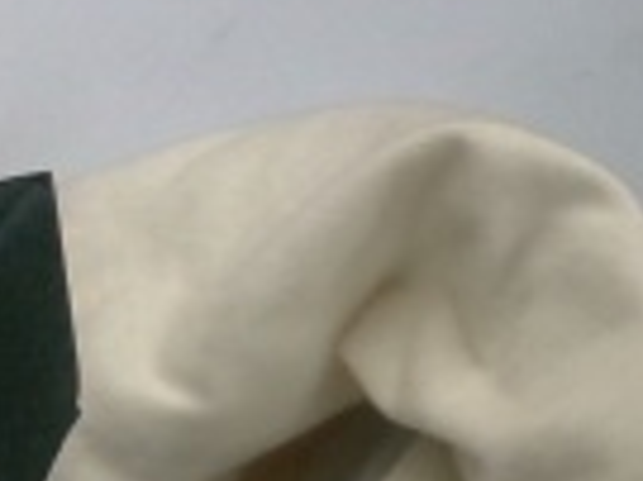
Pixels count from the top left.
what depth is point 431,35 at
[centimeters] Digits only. 26.2
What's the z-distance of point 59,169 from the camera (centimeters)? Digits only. 21.8
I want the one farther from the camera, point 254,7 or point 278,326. point 254,7
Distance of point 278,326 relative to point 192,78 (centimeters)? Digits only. 10.5
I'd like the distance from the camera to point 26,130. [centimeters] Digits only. 22.3
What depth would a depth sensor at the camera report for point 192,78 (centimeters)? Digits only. 24.0
